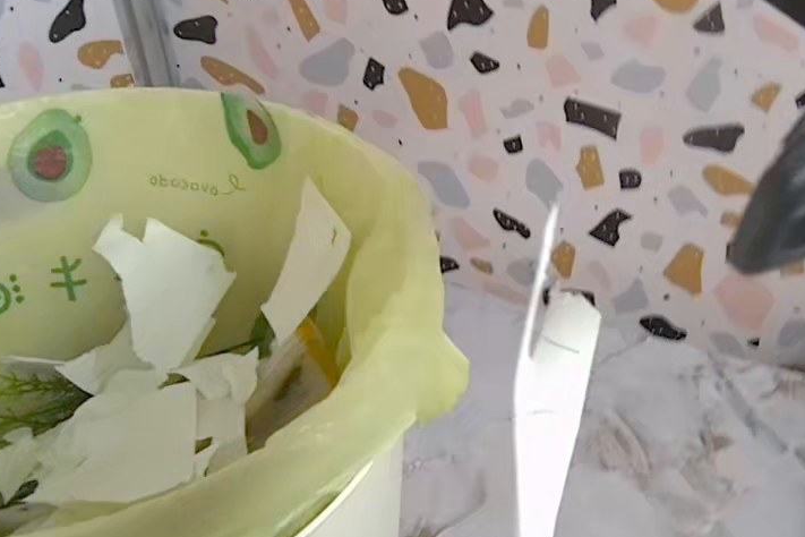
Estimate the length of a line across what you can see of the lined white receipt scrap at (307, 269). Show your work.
Physical span ≈ 6.4 cm
Edges: (287, 334), (329, 205)
Span in pixels = sqrt((329 - 287)^2 + (334 - 205)^2) = 136 px
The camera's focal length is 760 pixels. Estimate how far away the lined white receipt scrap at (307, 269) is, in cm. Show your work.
Distance = focal length * physical span / span in pixels = 760 * 6.4 / 136 = 35.8 cm
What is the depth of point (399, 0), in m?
0.653
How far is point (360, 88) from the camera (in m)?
0.711
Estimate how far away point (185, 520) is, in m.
0.224
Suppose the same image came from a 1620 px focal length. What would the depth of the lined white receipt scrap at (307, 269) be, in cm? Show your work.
Distance = focal length * physical span / span in pixels = 1620 * 6.4 / 136 = 76.2 cm
